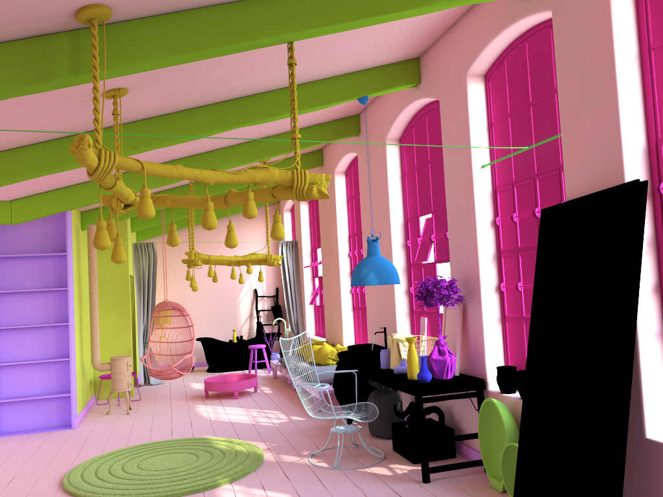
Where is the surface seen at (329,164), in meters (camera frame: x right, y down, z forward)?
(-0.03, -1.54, 9.69)

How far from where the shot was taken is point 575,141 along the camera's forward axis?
3.91 meters

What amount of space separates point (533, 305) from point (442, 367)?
1.26m

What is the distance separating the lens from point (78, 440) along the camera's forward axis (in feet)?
23.0

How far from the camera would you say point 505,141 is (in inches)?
201

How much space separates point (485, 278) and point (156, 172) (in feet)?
10.3

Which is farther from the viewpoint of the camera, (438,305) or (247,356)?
(247,356)

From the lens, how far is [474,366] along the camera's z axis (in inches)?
210

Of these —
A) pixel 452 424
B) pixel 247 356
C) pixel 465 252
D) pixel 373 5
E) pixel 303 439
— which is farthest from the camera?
pixel 247 356

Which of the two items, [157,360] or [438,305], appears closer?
[438,305]

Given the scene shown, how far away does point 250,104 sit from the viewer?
18.6ft

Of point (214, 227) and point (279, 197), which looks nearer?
point (214, 227)

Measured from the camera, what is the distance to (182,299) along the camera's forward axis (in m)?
13.4

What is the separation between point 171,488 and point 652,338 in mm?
3919

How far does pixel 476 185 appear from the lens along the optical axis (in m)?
5.24

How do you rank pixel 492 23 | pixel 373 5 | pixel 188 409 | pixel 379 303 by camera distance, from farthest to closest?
1. pixel 188 409
2. pixel 379 303
3. pixel 492 23
4. pixel 373 5

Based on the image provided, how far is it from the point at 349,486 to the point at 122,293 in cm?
644

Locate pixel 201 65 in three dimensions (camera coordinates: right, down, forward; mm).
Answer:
(-1025, -1489, 4510)

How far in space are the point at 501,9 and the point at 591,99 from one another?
55.3 inches

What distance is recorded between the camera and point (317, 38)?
4709 millimetres

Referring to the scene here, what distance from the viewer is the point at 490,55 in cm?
509

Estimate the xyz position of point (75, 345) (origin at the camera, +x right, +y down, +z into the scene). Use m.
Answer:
(-3.55, 1.25, 7.97)

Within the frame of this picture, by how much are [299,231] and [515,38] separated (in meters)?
7.69
